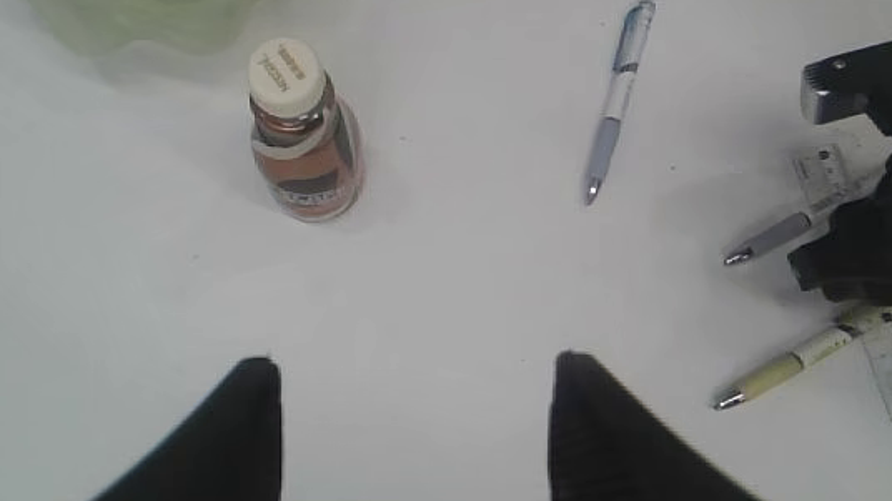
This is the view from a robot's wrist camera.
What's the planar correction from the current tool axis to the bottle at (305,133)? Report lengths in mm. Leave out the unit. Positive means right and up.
-47, -32
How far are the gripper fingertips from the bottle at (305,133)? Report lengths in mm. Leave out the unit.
259
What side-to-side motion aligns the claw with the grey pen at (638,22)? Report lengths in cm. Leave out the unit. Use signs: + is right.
14.5
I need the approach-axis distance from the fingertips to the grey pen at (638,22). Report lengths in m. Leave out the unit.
0.422
